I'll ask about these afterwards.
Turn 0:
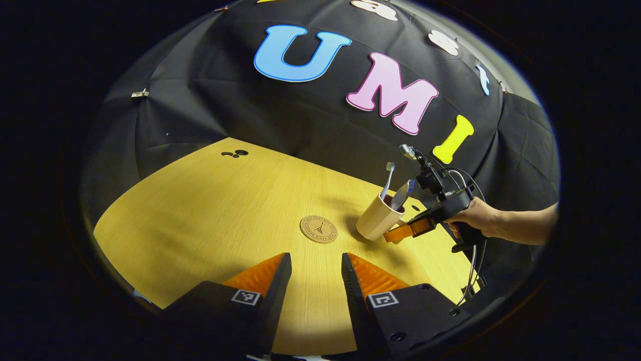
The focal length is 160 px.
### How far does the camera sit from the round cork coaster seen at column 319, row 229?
0.351 metres

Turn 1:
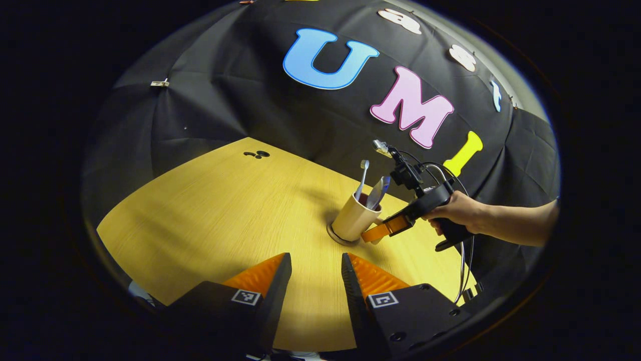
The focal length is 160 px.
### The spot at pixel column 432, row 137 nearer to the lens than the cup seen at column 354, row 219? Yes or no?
no

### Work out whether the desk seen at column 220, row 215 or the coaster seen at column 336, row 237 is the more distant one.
the coaster

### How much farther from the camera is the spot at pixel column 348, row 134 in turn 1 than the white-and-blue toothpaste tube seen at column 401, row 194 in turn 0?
0.302 metres

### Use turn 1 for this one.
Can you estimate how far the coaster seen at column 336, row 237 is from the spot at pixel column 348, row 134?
0.458 metres

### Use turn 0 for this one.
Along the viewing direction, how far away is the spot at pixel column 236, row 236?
0.247 metres

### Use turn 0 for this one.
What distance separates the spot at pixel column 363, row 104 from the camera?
0.512 metres

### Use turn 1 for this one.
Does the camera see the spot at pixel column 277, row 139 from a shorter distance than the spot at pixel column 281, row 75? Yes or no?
no

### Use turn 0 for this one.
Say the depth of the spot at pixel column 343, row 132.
0.594 metres

